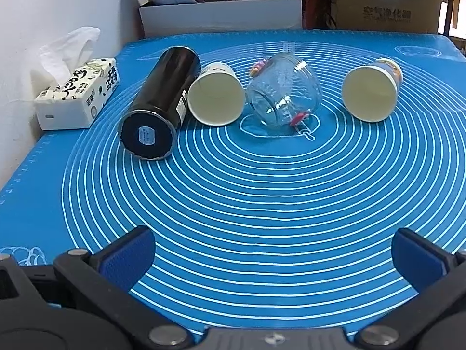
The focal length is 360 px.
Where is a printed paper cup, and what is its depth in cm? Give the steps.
Pixel: (371, 96)
Opposite edges: (343, 82), (398, 95)
Size in the image = √((398 − 343)² + (95 − 82)²) = 57 px
Physical size ≈ 6.8 cm
Depth = focal length × physical size / size in the image = 360 × 6.8 / 57 = 42.9 cm
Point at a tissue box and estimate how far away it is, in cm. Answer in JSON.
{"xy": [79, 97], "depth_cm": 42.6}
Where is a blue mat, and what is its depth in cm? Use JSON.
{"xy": [284, 196], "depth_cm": 34.2}
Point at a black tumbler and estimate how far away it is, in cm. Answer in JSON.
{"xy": [159, 109], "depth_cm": 36.8}
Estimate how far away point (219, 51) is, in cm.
64.2
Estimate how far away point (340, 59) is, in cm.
59.2
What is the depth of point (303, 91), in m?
0.398
